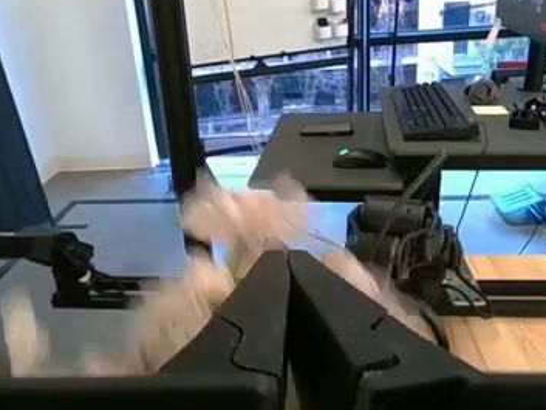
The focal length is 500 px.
[INFO] pixel (523,187) depth (from camera): 3.1 m
[INFO] camera-to-pixel (22,220) distance: 3.1 m
[INFO] farther from lens, pixel (135,16) or pixel (531,347): pixel (135,16)
[INFO] pixel (212,31) camera range: 3.2 m
[INFO] pixel (34,56) distance to camera: 3.5 m
[INFO] 3D dist pixel (135,16) to pixel (22,220): 1.6 m
